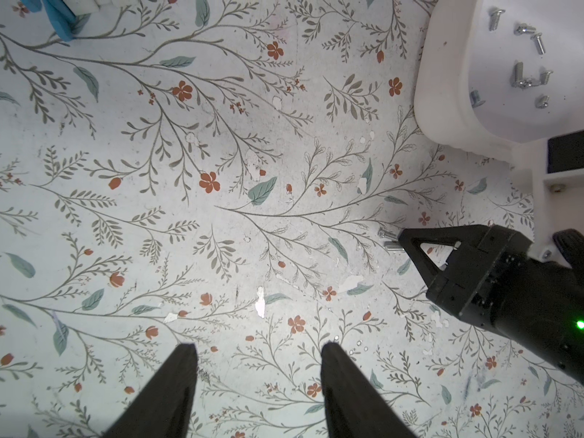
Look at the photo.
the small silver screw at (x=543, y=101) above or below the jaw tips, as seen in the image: Above.
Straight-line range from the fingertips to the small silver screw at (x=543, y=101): 15.6 in.
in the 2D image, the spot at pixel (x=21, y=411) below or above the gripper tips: Below.
